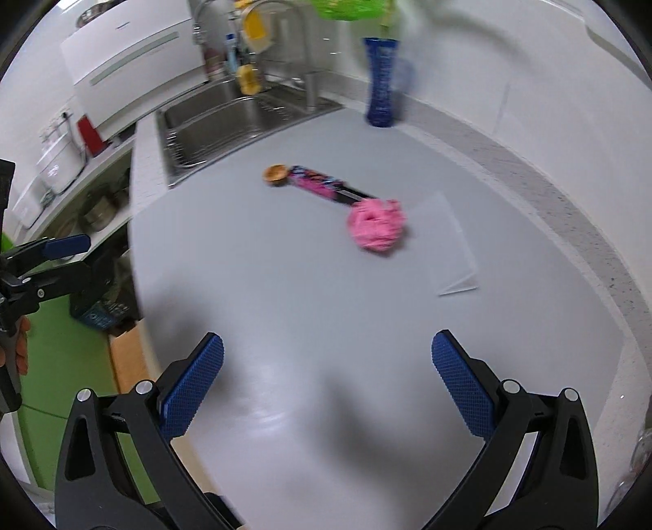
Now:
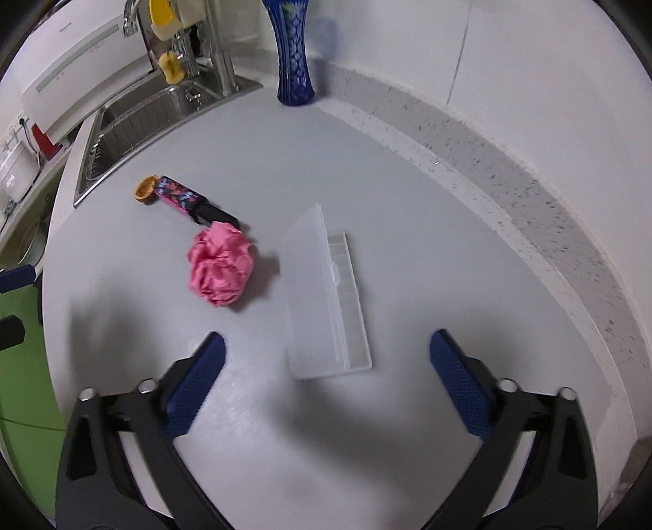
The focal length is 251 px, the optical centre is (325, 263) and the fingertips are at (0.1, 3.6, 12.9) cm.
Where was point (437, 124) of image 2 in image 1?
[487, 148]
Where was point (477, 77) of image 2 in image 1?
[514, 117]
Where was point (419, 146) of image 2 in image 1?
[474, 163]
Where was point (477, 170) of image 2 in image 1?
[514, 179]
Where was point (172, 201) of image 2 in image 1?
[313, 183]
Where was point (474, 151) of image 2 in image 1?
[511, 166]
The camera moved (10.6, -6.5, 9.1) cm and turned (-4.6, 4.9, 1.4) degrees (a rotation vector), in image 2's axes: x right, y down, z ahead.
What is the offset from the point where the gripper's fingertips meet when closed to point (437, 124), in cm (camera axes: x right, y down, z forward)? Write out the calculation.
Match in image 1: (487, 148)
Lens distortion: too large to triangulate
Estimated depth ≈ 22.2 cm
Right of the camera ≈ 12.2 cm
Down from the camera ≈ -15.1 cm
From the fingertips = (right, down, depth) - fingertips = (12.2, -15.1, 22.2) - (0.1, 3.6, 12.9) = (12.1, -18.7, 9.3) cm
Between the fingers? no
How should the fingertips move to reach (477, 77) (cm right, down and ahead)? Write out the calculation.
Match in image 1: (514, 117)
Lens distortion: too large to triangulate
Estimated depth ≈ 15.3 cm
Right of the camera ≈ 14.2 cm
Down from the camera ≈ -17.5 cm
From the fingertips = (right, down, depth) - fingertips = (14.2, -17.5, 15.3) - (0.1, 3.6, 12.9) = (14.1, -21.1, 2.4) cm
Between the fingers? no
